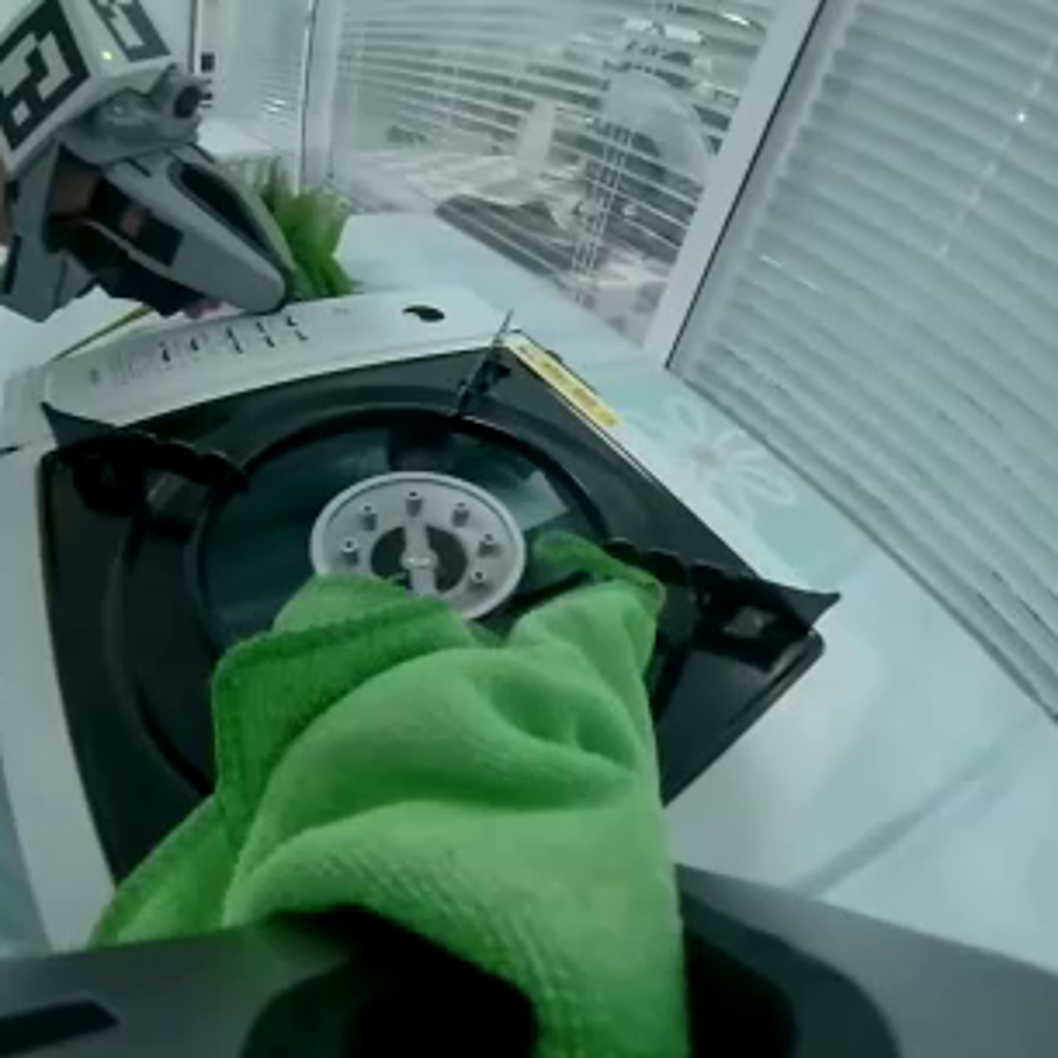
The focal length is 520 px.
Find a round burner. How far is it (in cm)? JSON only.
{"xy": [417, 539], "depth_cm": 17.2}
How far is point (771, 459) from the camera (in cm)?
43.1
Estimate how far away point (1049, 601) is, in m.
0.329
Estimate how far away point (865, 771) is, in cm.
25.7
